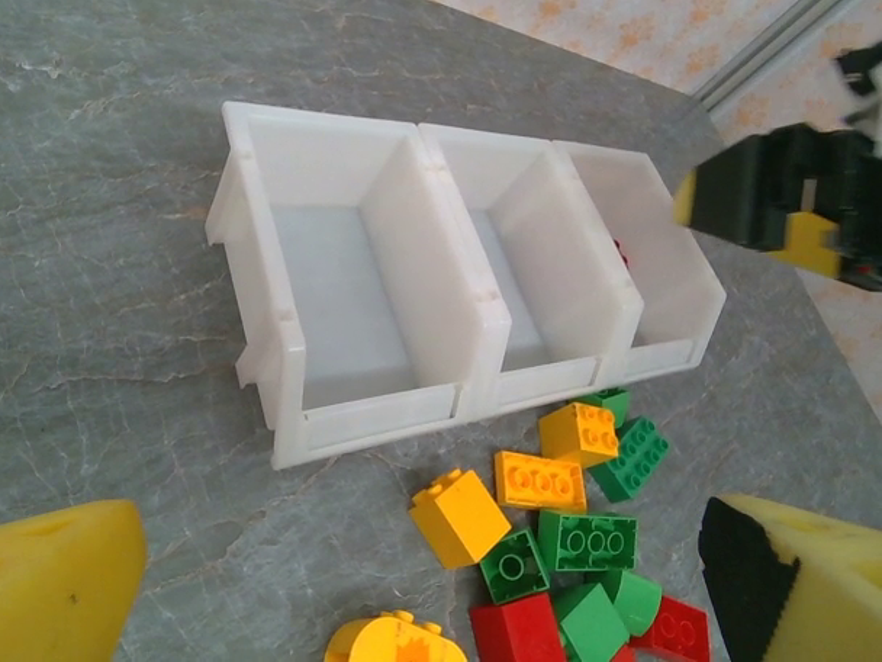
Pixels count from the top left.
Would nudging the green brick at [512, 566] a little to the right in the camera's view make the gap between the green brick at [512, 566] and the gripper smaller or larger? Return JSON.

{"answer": "larger"}

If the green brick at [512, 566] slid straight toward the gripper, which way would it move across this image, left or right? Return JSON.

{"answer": "left"}

